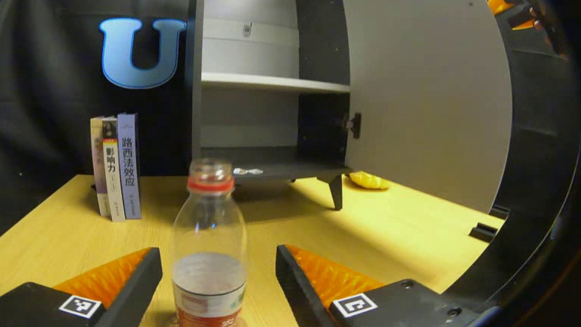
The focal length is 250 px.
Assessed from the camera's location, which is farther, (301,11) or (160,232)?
(301,11)

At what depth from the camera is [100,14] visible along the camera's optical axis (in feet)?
1.597

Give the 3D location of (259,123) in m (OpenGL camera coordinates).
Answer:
(-0.095, 0.138, -0.730)

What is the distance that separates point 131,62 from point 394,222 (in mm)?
980

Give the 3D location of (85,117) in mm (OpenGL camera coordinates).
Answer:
(-668, 160, -576)

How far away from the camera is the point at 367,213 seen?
0.641 m

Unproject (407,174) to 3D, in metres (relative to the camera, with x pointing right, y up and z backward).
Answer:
(0.226, -0.029, -0.425)

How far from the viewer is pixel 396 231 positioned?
547 millimetres

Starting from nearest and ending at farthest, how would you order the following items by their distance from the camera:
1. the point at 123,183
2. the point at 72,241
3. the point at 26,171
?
the point at 72,241
the point at 123,183
the point at 26,171

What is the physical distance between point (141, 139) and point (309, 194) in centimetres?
59.5

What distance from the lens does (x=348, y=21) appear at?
492 millimetres

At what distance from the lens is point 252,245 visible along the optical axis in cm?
45.0

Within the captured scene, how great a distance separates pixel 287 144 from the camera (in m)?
0.799

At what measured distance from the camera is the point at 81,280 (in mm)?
73

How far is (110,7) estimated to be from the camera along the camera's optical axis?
49.8 cm

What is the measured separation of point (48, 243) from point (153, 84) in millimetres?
651

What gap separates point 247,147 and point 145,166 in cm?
37.5

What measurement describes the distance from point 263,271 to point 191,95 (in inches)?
14.36

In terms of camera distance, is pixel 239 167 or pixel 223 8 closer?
pixel 239 167

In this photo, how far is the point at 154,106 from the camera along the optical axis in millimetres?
695

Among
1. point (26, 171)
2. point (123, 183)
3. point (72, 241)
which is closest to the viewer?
point (72, 241)

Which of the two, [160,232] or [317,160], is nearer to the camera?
[160,232]

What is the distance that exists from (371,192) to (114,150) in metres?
0.764
